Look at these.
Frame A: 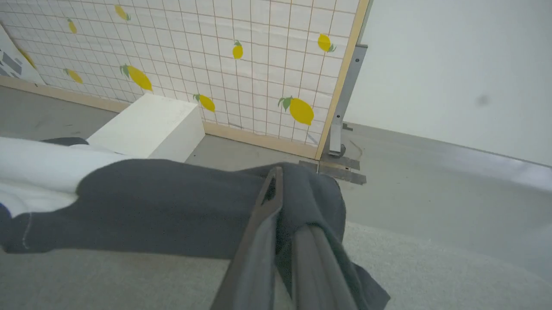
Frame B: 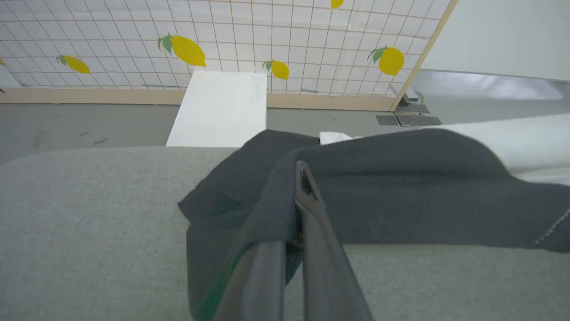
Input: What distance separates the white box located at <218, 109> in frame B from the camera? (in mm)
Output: 566 mm
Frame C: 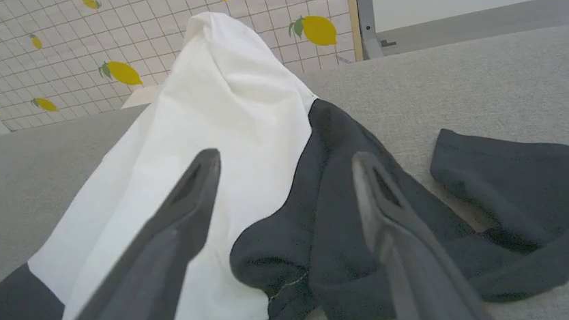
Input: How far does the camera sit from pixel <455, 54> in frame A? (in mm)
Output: 608 mm
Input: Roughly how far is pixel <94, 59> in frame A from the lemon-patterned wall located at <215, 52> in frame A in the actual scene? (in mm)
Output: 503 mm
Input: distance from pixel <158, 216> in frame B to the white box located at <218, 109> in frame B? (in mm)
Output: 432 mm
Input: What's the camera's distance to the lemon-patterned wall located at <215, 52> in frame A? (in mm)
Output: 613 mm
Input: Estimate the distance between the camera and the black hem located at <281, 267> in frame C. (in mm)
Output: 211 mm
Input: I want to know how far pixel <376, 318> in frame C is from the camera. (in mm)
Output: 177 mm
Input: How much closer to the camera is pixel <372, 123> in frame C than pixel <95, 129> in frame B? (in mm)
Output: 395 mm
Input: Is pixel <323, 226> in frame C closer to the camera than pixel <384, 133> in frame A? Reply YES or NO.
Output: YES
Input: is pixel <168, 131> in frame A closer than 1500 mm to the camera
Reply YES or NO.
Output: YES
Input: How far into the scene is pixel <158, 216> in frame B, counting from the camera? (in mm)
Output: 172 mm
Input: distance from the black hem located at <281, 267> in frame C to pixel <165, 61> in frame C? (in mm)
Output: 872 mm
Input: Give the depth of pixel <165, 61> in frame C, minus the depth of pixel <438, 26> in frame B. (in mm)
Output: 360 mm
